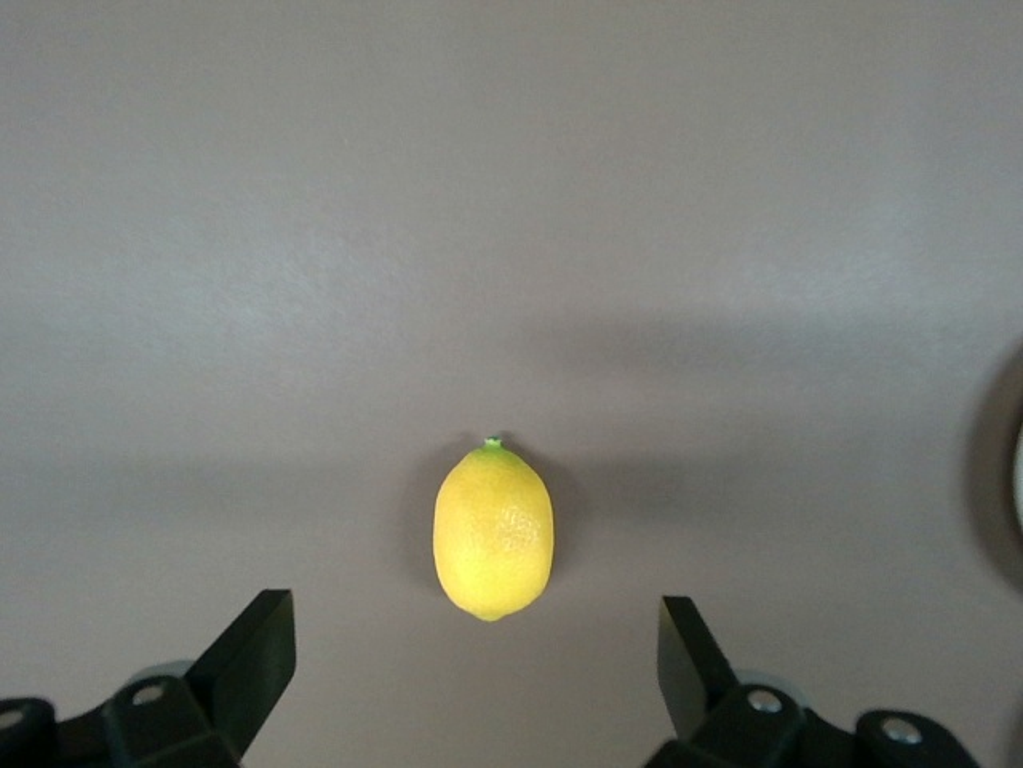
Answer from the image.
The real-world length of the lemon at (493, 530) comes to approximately 3.6 inches.
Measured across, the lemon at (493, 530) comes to 2.3 inches.
